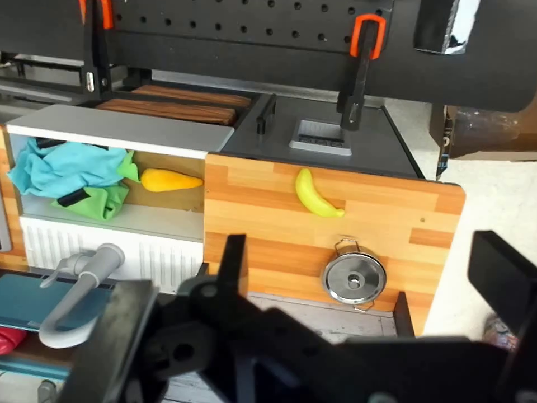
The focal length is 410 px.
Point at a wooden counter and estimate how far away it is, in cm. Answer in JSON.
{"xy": [257, 218], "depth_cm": 66.0}
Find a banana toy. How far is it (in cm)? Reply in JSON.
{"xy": [313, 199], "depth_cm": 60.3}
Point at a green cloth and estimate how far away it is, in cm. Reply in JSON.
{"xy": [98, 205], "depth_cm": 71.3}
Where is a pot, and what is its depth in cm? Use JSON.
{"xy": [355, 278], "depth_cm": 64.6}
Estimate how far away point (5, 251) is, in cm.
76.2
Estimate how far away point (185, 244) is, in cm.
69.9
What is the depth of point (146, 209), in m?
0.78
